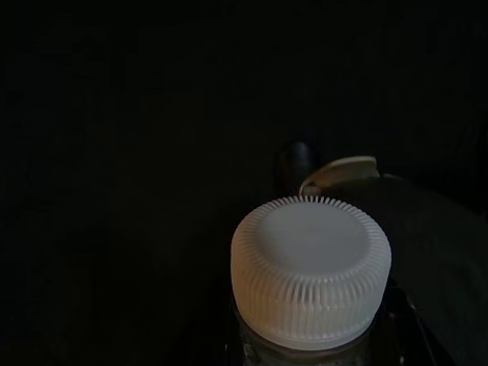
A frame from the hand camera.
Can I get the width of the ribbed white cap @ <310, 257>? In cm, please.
2.8 cm

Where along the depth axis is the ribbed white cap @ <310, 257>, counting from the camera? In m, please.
0.073 m

